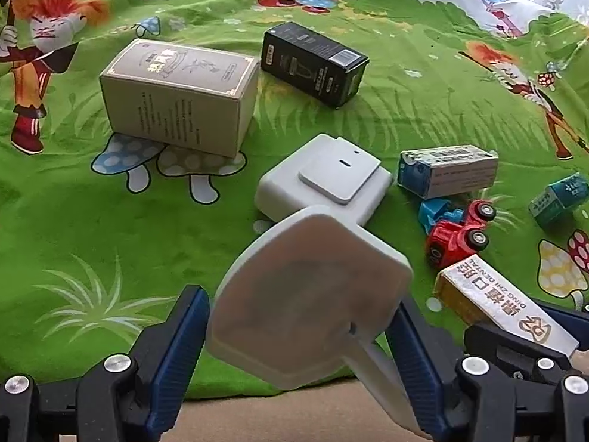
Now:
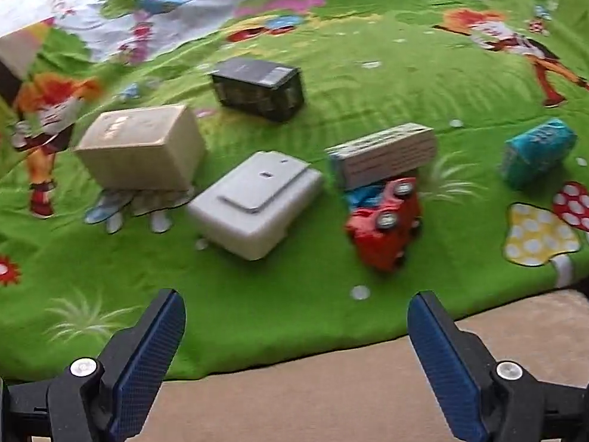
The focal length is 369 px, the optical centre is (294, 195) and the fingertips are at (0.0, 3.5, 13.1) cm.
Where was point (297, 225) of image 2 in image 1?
[367, 224]
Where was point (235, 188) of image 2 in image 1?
[315, 171]
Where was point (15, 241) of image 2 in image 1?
out of view
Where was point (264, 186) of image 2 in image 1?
[346, 176]
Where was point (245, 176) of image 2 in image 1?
[322, 159]
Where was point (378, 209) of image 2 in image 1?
[466, 225]
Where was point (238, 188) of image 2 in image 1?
[318, 171]
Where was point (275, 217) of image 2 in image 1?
[363, 214]
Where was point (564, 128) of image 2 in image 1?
[585, 184]
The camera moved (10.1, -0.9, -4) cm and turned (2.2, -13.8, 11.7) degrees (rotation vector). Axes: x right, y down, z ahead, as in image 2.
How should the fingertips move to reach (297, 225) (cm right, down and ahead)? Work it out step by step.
Same point in image 1: (367, 224)
Lens distortion: small
With the camera's turn undone = (367, 224) rotated by (-2.2, 13.8, -11.7) degrees = (472, 215)
Disparity in x = 472 − 297 = 175 px
Pixels from centre = 472 − 294 = 178 px
Depth = (focal length × move right − pixels from centre × move ahead) ÷ disparity = (369 × 10.1 − 178 × (-4)) ÷ 175 = (3726.9 − (-712)) ÷ 175 = 4438.9 ÷ 175 = 25.4 cm
Right of the camera = (x − centre x) × depth ÷ focal length = (297 − 294) × 25.4 ÷ 369 = 0.2 cm
Down from the camera = (y − centre y) × depth ÷ focal length = (225 − 195) × 25.4 ÷ 369 = 2.1 cm
Offset = (right, down, depth) − fingertips = (0.2, 2.1, 25.4) − (0.0, 3.5, 13.1) = (0.2, -1.4, 12.3) cm
Between the fingers? no
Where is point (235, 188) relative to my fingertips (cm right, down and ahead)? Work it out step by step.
Same point in image 1: (315, 171)
Lens distortion: small
With the camera's turn undone = (315, 171) rotated by (-2.2, 13.8, -11.7) degrees = (402, 171)
Disparity in x = 402 − 235 = 167 px
Pixels from centre = 402 − 294 = 108 px
Depth = (focal length × move right − pixels from centre × move ahead) ÷ disparity = (369 × 10.1 − 108 × (-4)) ÷ 167 = (3726.9 − (-432)) ÷ 167 = 4158.9 ÷ 167 = 24.9 cm
Right of the camera = (x − centre x) × depth ÷ focal length = (235 − 294) × 24.9 ÷ 369 = -4.0 cm
Down from the camera = (y − centre y) × depth ÷ focal length = (188 − 195) × 24.9 ÷ 369 = -0.5 cm
Offset = (right, down, depth) − fingertips = (-4.0, -0.5, 24.9) − (0.0, 3.5, 13.1) = (-4.0, -4.0, 11.8) cm
Between the fingers? no
